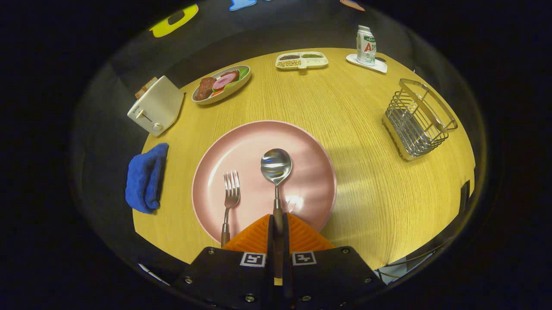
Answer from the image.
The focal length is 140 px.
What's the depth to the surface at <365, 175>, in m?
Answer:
0.159 m, roughly.
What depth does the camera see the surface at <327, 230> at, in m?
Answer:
That's 0.141 m.
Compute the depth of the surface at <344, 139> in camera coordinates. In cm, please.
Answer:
The depth is 18.8 cm.
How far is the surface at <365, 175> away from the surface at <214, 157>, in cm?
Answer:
About 21.8 cm apart.
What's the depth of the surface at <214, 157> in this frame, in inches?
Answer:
Roughly 8.0 in from the viewpoint.
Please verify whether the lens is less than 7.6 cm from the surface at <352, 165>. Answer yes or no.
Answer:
no
